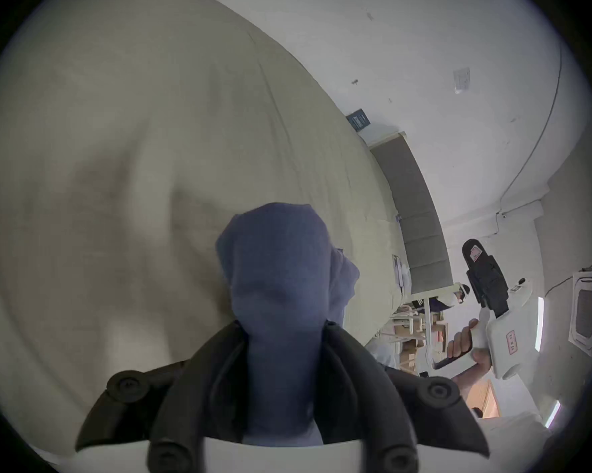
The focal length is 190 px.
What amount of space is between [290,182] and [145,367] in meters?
0.265

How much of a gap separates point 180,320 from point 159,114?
0.583 feet

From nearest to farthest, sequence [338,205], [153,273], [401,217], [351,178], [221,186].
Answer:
[153,273]
[221,186]
[338,205]
[351,178]
[401,217]

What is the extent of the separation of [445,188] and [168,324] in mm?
3194

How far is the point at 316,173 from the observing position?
34.6 centimetres

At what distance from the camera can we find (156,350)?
8.5 cm

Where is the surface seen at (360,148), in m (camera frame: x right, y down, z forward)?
(0.375, -0.503, 0.972)

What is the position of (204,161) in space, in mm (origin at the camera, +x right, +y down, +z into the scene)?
(-85, -71, 155)

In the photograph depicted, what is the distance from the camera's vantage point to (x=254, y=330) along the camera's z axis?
0.268 feet

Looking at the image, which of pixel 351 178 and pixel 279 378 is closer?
pixel 279 378

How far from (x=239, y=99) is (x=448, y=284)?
130.4 centimetres

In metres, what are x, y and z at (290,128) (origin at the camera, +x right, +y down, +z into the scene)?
(-0.008, -0.201, 0.317)

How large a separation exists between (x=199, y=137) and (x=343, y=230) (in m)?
0.312

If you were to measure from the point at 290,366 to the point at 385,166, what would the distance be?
4.812 feet

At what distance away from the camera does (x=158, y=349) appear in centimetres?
8.7

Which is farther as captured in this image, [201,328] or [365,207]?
[365,207]

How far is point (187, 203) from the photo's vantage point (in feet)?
0.437

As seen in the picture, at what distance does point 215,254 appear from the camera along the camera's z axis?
0.143 m

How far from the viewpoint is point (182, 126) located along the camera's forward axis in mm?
139

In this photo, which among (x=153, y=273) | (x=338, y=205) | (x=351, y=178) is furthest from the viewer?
(x=351, y=178)

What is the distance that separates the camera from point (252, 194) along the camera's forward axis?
7.75 inches

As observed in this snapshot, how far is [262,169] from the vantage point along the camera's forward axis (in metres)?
0.221

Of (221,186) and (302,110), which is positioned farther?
(302,110)
